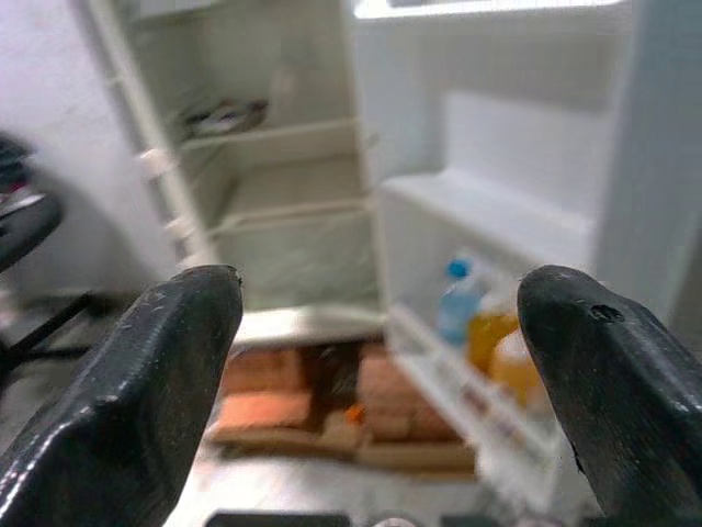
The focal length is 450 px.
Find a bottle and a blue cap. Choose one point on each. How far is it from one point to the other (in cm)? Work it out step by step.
Bottle: pixel (459, 302), depth ≈ 60.4 cm
Blue cap: pixel (459, 268), depth ≈ 59.3 cm
Gap across the image ≈ 4.6 cm
Depth gap = 60.4 - 59.3 = 1.1 cm
Straight-line distance = sqrt(gap across the image^2 + depth gap^2) = sqrt(4.6^2 + 1.1^2) = 4.7 cm
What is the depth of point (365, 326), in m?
0.88
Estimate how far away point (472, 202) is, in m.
0.51
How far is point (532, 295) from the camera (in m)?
0.10
